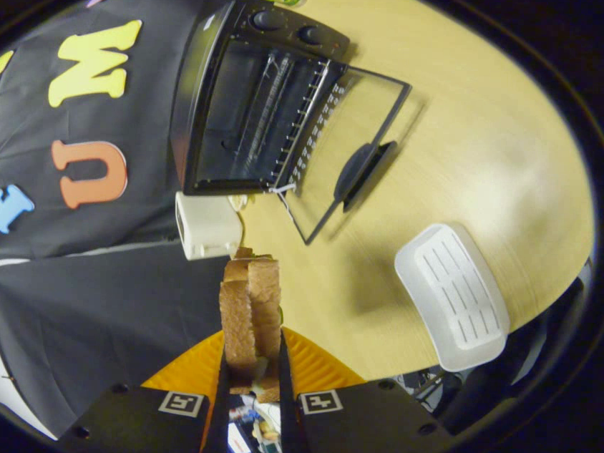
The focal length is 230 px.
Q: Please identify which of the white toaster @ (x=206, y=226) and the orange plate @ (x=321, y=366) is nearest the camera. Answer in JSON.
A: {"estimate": "orange plate"}
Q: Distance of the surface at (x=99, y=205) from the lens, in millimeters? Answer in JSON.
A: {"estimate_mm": 593}
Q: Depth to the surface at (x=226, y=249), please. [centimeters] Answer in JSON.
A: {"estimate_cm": 57.6}
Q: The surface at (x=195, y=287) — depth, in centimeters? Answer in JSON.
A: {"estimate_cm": 80.0}
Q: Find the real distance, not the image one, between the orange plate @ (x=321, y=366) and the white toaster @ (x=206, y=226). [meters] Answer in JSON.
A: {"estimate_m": 0.484}
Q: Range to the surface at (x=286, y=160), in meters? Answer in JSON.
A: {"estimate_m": 0.343}
